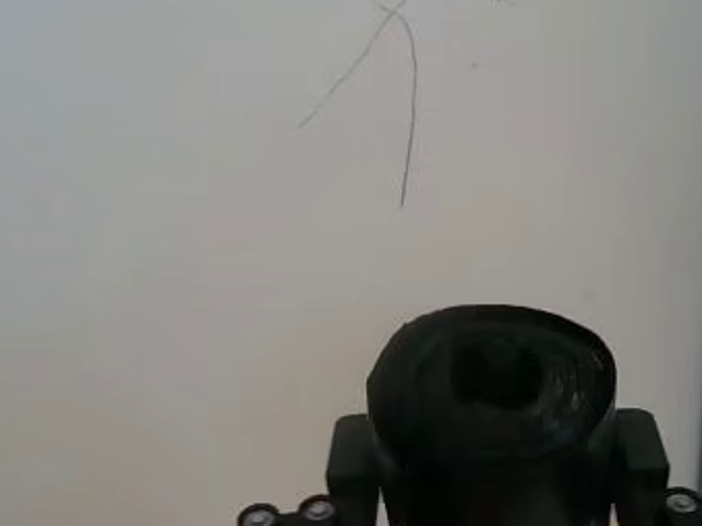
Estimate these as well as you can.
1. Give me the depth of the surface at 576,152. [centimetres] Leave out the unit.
55.4
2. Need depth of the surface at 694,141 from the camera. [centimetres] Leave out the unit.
69.2
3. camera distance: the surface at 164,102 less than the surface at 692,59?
Yes
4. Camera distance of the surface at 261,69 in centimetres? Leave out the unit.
38.9
